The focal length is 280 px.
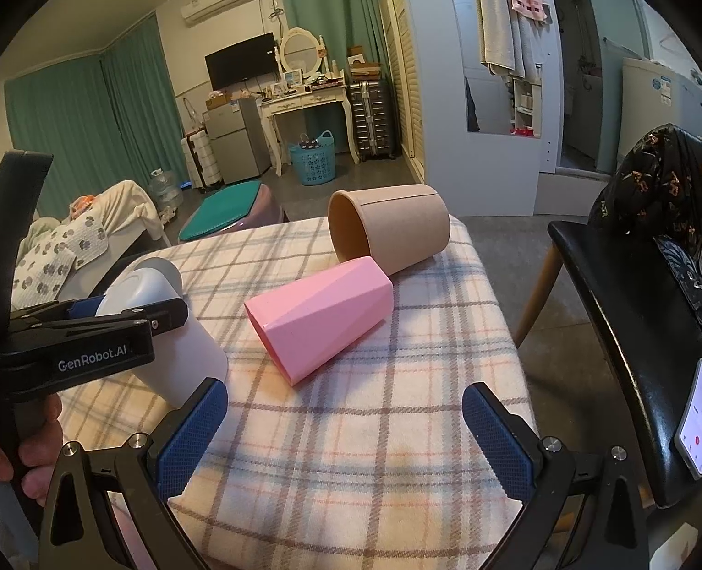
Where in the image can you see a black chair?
[630, 312]

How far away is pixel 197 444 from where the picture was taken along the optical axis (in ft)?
0.239

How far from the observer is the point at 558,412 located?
56.8 cm

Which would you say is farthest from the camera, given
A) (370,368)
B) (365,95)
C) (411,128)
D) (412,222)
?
(365,95)

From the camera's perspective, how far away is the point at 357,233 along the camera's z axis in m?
0.284

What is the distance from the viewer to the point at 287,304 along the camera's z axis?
0.171 m

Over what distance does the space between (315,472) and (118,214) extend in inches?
66.96

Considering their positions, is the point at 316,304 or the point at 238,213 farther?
the point at 238,213

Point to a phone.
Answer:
(697, 425)

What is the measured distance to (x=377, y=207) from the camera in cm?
21.3

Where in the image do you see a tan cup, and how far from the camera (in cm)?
(392, 230), 21.5 cm

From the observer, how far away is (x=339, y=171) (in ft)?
7.088

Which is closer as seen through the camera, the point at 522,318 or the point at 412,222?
the point at 412,222

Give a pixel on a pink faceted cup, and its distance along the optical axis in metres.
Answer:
(321, 317), 0.173 metres

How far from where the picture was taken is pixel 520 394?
0.504 ft

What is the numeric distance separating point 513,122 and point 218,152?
2423mm

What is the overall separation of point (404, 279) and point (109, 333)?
0.233 m

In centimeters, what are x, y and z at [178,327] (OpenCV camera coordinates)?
(-11.4, 2.7, 16.1)

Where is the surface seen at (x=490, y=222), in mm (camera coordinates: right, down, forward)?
(704, -323, 1290)

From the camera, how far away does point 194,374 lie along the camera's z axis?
17.4 cm

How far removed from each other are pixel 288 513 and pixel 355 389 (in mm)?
96
